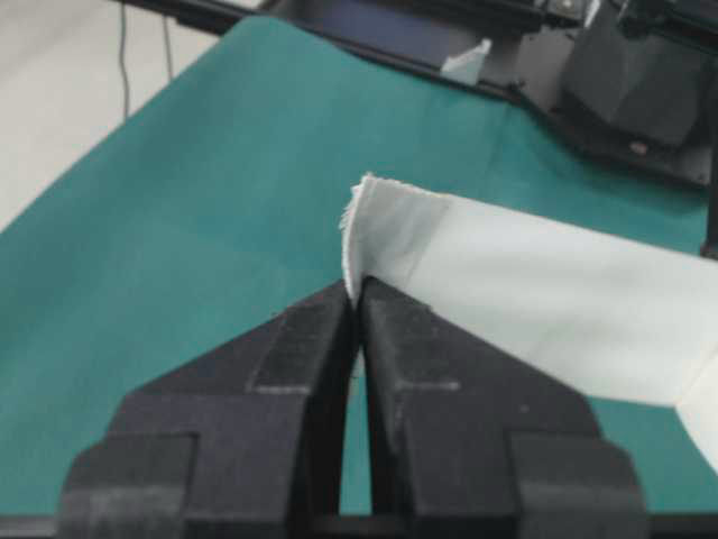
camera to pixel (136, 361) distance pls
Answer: ~34.3 cm
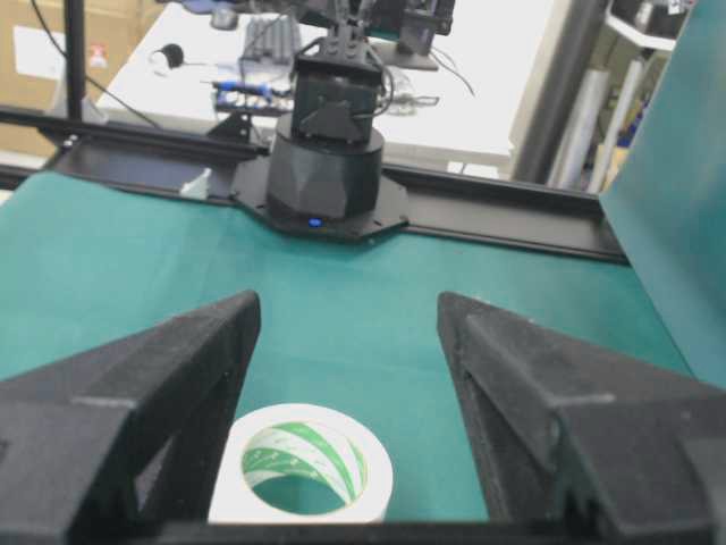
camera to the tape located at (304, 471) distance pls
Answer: ~50.9 cm
